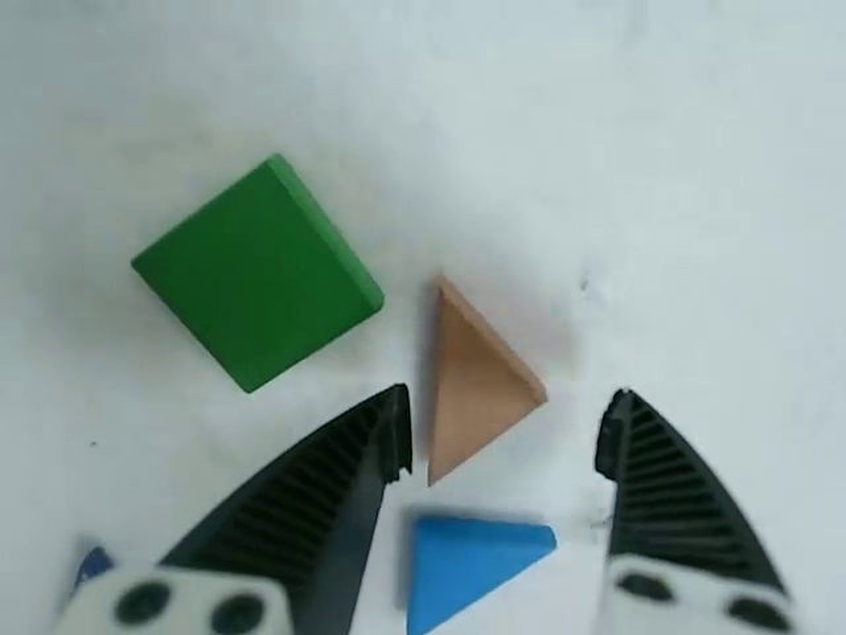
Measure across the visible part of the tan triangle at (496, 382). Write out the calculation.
True span ≈ 2.6 cm
Endpoints: (433, 380), (542, 384)
Span in pixels = √((542 - 433)² + (384 - 380)²) = 109 px
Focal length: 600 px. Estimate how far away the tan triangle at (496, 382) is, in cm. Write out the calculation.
Distance = focal length × true span / span in pixels = 600 × 2.6 / 109 = 14.3 cm
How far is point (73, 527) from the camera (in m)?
0.16
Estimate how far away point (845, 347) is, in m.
0.15
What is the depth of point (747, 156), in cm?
12.6
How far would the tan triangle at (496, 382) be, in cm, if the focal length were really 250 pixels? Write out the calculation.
Distance = focal length × true span / span in pixels = 250 × 2.6 / 109 = 6.0 cm
